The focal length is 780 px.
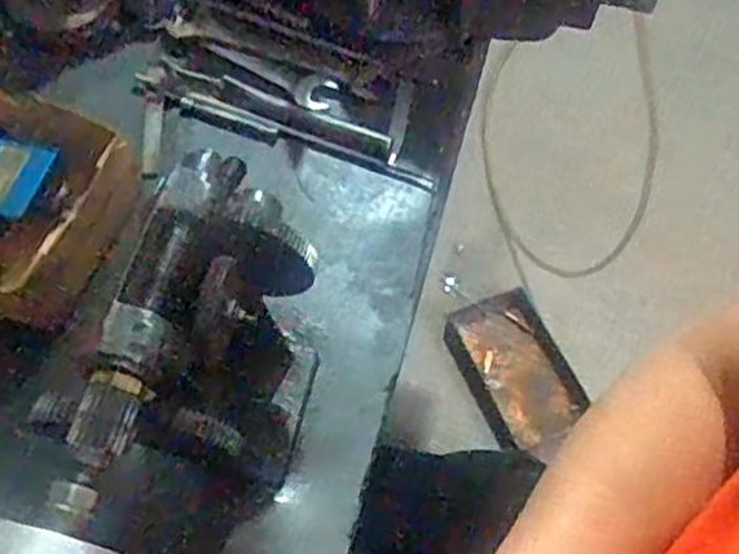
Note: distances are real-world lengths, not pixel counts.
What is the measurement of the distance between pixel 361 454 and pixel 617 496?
172mm

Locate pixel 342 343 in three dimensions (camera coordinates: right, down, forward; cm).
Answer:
(-1.7, 4.2, 49.3)

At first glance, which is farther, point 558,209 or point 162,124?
point 558,209

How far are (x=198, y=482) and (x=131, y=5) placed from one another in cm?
36.3

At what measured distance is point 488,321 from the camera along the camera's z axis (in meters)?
1.142

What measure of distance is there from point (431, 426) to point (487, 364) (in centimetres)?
12.3

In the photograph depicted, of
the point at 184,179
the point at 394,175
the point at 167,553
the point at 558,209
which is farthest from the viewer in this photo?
the point at 558,209

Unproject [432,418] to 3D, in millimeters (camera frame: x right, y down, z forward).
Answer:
(88, 196, 1082)

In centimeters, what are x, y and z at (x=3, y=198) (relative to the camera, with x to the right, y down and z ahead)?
(-22.5, -4.8, 49.6)

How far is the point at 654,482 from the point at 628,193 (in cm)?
93.6

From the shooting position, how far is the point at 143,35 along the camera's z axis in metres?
0.589

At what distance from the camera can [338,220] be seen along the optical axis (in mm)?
537

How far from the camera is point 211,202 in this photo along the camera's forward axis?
1.100ft

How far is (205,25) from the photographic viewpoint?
0.607 metres

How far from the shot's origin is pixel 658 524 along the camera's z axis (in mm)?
336

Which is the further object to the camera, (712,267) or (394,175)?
(712,267)

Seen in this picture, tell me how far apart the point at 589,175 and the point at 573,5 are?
0.647 metres

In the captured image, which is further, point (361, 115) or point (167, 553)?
point (361, 115)

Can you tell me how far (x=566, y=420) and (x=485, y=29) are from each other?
2.066ft

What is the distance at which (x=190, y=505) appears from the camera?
0.424 meters

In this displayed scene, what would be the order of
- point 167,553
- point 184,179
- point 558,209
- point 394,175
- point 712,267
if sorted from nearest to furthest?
1. point 184,179
2. point 167,553
3. point 394,175
4. point 712,267
5. point 558,209

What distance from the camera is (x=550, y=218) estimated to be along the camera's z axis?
4.104 feet

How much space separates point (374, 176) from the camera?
21.86 inches
